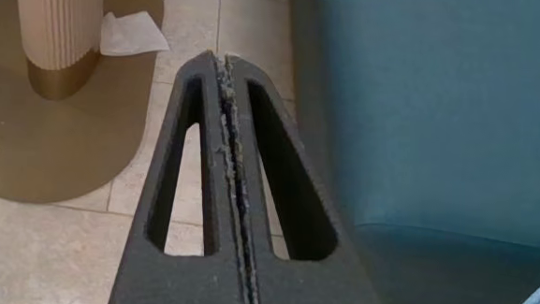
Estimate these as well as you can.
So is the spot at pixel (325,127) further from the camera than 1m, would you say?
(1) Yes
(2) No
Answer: (2)
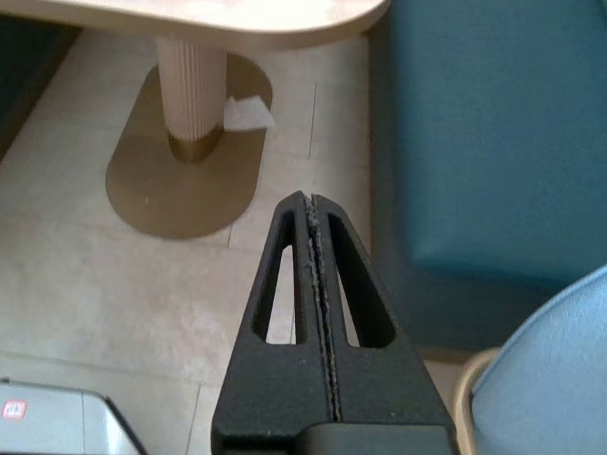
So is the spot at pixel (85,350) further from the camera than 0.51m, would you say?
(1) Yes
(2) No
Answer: (1)
